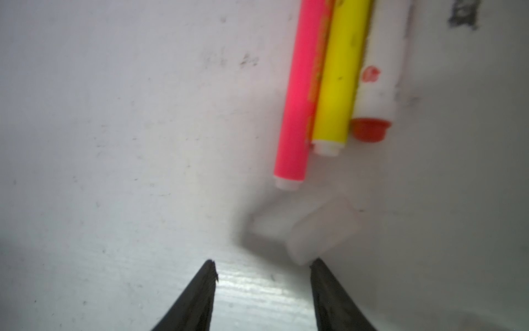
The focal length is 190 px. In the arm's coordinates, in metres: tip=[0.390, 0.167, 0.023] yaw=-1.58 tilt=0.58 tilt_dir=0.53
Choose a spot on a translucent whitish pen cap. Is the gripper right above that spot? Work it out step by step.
Translucent whitish pen cap: at (331, 223)
Where the gripper would land: (268, 258)
Error right in the picture ≈ 0.034 m
Error up in the picture ≈ 0.021 m
Picture right, in the arm's axes = (cos(yaw), sin(yaw)) = (cos(-1.58), sin(-1.58)) = (-0.009, -1.000)
Picture up, in the arm's axes = (-sin(yaw), cos(yaw)) = (1.000, -0.009)
Move = error right × picture right + error up × picture up = 0.034 × (-0.009, -1.000) + 0.021 × (1.000, -0.009) = (0.021, -0.034) m
Target = tip + move = (0.390, 0.167) + (0.021, -0.034) = (0.411, 0.133) m
Length of the move = √(0.021² + (-0.034)²) = 0.040 m
Lined up (within 0.02 m)? 0.040 ≥ 0.02, so no
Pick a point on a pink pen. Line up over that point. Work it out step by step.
Pink pen: at (293, 145)
Where the gripper would land: (268, 258)
Error right in the picture ≈ 0.016 m
Error up in the picture ≈ 0.058 m
Picture right, in the arm's axes = (cos(yaw), sin(yaw)) = (cos(-1.58), sin(-1.58)) = (-0.009, -1.000)
Picture up, in the arm's axes = (-sin(yaw), cos(yaw)) = (1.000, -0.009)
Move = error right × picture right + error up × picture up = 0.016 × (-0.009, -1.000) + 0.058 × (1.000, -0.009) = (0.058, -0.017) m
Target = tip + move = (0.390, 0.167) + (0.058, -0.017) = (0.448, 0.150) m
Length of the move = √(0.058² + (-0.017)²) = 0.060 m
Lined up already (within 0.02 m)? 0.060 ≥ 0.02, so no
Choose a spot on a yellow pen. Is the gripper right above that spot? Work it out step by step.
Yellow pen: at (350, 21)
Where the gripper would land: (268, 258)
Error right in the picture ≈ 0.041 m
Error up in the picture ≈ 0.106 m
Picture right, in the arm's axes = (cos(yaw), sin(yaw)) = (cos(-1.58), sin(-1.58)) = (-0.009, -1.000)
Picture up, in the arm's axes = (-sin(yaw), cos(yaw)) = (1.000, -0.009)
Move = error right × picture right + error up × picture up = 0.041 × (-0.009, -1.000) + 0.106 × (1.000, -0.009) = (0.106, -0.042) m
Target = tip + move = (0.390, 0.167) + (0.106, -0.042) = (0.496, 0.125) m
Length of the move = √(0.106² + (-0.042)²) = 0.114 m
Lined up (within 0.02 m)? 0.114 ≥ 0.02, so no
